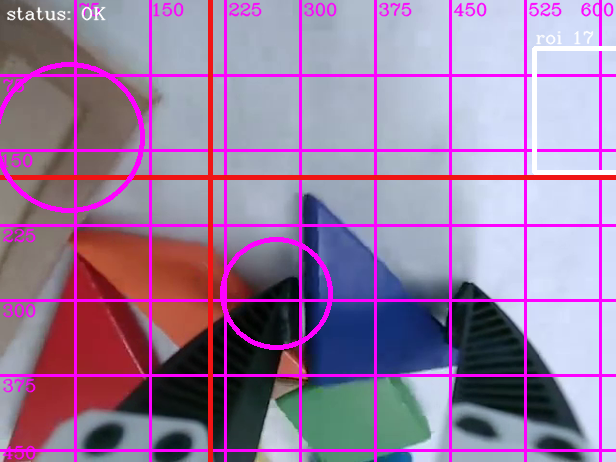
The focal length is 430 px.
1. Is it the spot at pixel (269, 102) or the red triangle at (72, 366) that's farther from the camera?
The red triangle at (72, 366)
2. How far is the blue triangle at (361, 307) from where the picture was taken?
4.8 in
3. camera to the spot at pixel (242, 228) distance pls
4.8 in
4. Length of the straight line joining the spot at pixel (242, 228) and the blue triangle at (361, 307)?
1.6 in
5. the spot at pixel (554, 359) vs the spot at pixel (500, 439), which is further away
The spot at pixel (554, 359)
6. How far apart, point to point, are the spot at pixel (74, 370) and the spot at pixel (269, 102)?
4.3 in
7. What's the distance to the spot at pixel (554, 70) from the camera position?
3.9 in
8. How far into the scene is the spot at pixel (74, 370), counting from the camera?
5.6 in
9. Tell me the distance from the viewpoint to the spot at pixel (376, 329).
4.9 in
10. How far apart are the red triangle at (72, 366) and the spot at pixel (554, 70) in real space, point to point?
6.3 in
